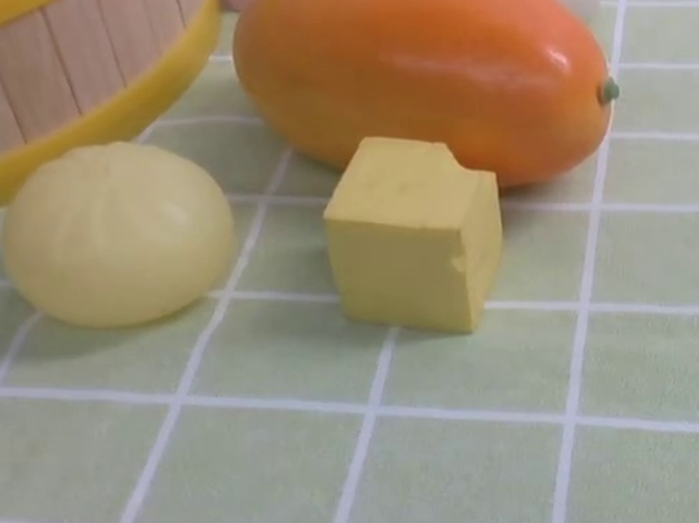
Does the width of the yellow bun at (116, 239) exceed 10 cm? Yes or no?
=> no
